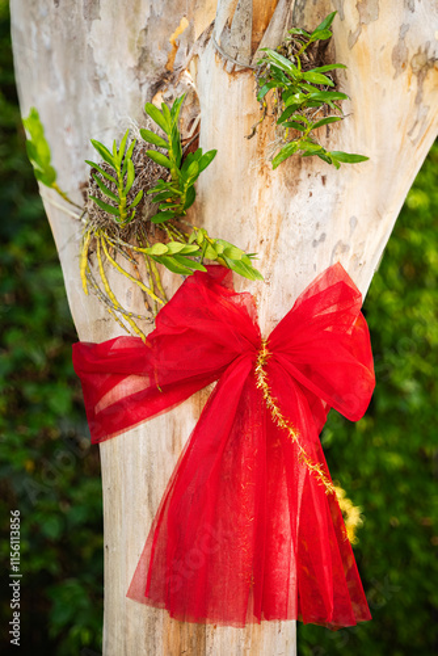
Operator: What is the true 3D distance from the ribbon tail located at (211, 512) to the red tulle bow located at (244, 450)? Round it.
Robot: approximately 0.1 m
Operator: What is the true 3D distance from the epiphyte plant located at (302, 96) to the gold thread located at (285, 420)? Round it.
Robot: approximately 0.5 m
Operator: What is the true 3D distance from the point at (332, 134) to the point at (80, 353)? Round it.
Robot: approximately 0.5 m
Operator: What is the true 3D distance from the point at (359, 358) to the point at (146, 266)? Round it.
Robot: approximately 0.4 m
